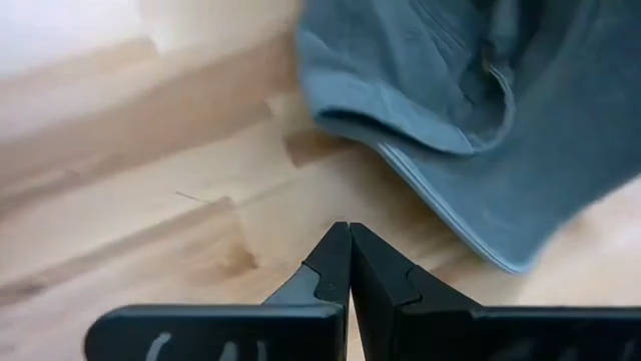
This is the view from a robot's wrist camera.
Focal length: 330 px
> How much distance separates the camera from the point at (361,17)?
about 18.6 cm
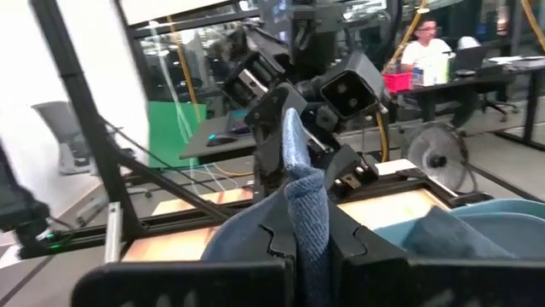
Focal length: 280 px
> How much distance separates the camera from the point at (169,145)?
about 341.5 cm
